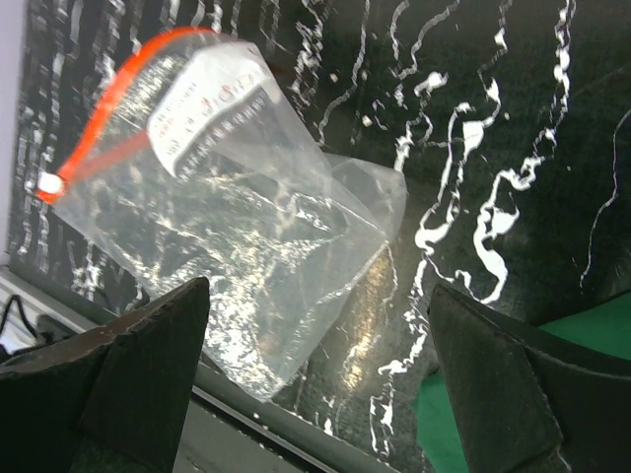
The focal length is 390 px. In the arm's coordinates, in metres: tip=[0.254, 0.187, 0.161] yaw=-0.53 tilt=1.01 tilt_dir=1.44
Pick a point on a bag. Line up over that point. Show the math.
Bag: pixel (283, 226)
Where the gripper would land: (426, 271)
Offset right in the picture ~ -0.100 m
Offset up in the picture ~ 0.035 m
Picture right, in the arm's axes = (cos(yaw), sin(yaw)) = (cos(-0.53), sin(-0.53)) = (0.863, -0.506)
Picture up, in the arm's axes = (-sin(yaw), cos(yaw)) = (0.506, 0.863)
Move = offset right * picture right + offset up * picture up = -0.100 * (0.863, -0.506) + 0.035 * (0.506, 0.863) = (-0.069, 0.081) m
Goal = tip + move = (0.254, 0.187) + (-0.069, 0.081) = (0.185, 0.268) m
Distance to move = sqrt((-0.069)**2 + 0.081**2) = 0.106 m
Already lined up (within 0.02 m)? 0.106 >= 0.02, so no
